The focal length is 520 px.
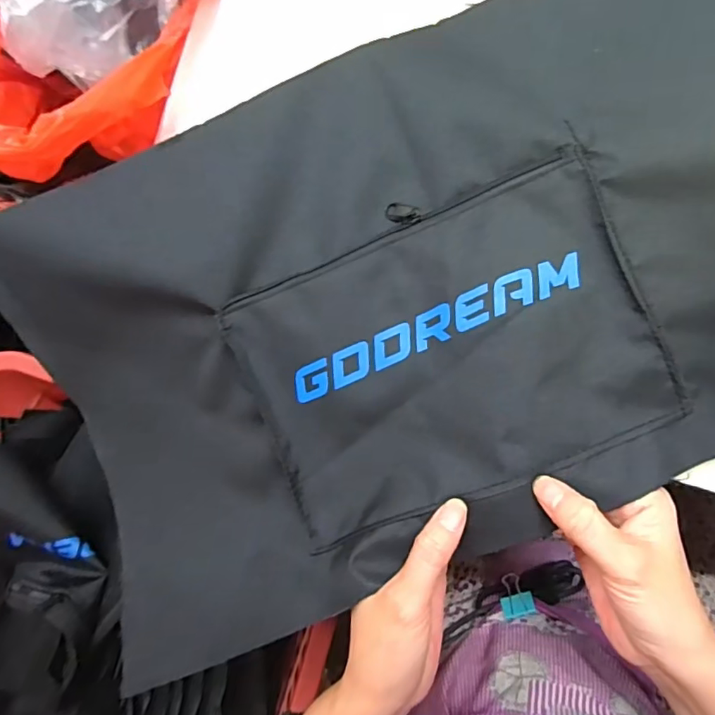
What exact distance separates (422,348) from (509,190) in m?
0.106

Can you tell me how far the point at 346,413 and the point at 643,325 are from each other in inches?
7.07

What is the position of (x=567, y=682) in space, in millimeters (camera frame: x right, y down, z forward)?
(147, 222, 351)

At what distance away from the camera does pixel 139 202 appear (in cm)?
34.1

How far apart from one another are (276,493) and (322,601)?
0.070 metres

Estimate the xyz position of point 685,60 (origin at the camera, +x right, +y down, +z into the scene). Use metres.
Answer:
(0.203, -0.184, 0.281)

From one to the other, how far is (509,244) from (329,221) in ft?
0.375

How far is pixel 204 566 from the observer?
1.154 ft

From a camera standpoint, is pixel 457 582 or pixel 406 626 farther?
pixel 457 582

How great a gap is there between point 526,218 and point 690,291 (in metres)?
0.105

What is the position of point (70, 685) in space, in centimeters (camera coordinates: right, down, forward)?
(-24.2, 28.4, 52.0)

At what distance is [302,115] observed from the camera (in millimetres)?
324

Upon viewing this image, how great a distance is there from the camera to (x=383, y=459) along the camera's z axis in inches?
12.22

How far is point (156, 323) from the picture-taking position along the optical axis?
1.169 ft

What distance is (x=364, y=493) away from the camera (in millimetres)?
313

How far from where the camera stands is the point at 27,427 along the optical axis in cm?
55.8

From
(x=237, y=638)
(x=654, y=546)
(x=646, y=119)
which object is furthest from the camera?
(x=237, y=638)

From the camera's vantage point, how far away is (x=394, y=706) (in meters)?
0.283

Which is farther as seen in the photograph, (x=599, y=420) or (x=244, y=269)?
(x=244, y=269)

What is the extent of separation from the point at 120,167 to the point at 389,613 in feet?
0.999

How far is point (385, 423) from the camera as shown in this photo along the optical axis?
31.1 cm

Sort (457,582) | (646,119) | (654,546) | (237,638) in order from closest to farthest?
1. (654,546)
2. (646,119)
3. (237,638)
4. (457,582)

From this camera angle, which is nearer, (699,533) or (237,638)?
(237,638)
